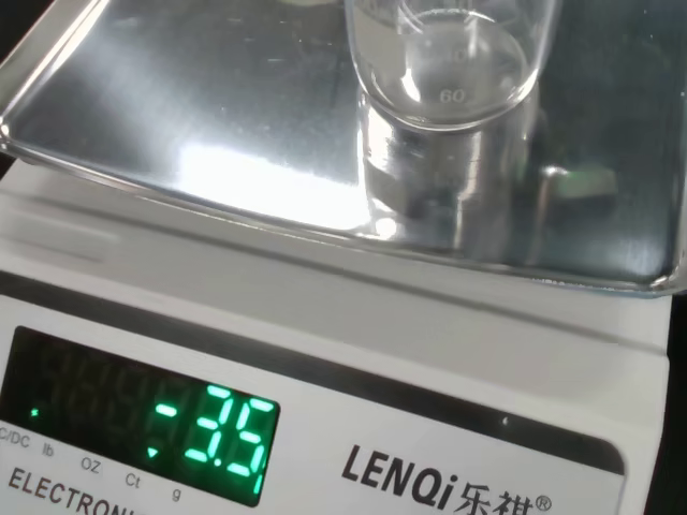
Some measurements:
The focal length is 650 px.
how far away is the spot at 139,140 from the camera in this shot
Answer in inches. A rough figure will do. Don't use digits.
Seven inches
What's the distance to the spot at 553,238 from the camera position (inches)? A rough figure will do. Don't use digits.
Six inches
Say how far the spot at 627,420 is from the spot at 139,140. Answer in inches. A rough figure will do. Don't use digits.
Five inches
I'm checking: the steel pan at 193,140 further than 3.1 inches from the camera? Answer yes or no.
Yes
